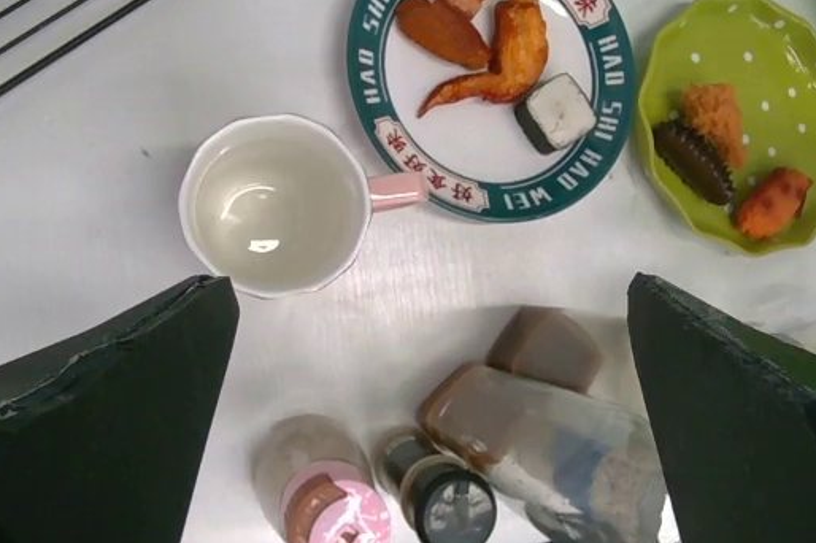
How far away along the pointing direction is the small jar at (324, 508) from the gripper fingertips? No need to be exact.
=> About 1 centimeter.
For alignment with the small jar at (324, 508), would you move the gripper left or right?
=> Left.
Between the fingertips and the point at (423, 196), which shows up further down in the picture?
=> In the picture, the fingertips appear further down.
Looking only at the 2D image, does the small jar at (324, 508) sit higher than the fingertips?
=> No.
